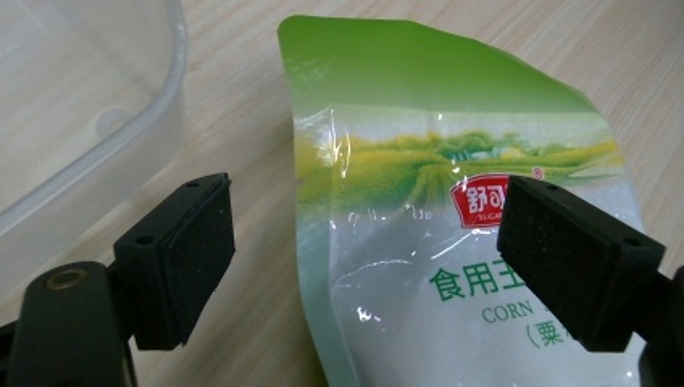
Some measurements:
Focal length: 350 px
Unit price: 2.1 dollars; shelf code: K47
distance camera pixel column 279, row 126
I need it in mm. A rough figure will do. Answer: 138
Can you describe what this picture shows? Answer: A shiny printed food packet and part of a clear plastic container sit on a light wood-grain surface, with two black gripper fingers in front.
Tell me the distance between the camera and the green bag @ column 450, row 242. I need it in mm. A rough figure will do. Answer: 118
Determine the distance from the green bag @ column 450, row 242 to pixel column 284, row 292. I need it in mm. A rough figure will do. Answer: 61
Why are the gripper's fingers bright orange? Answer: They aren't orange; the gripper's fingers are black.
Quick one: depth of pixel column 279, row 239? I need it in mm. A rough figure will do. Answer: 129
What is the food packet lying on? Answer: A light wood-grain surface
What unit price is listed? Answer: 2.1 dollars
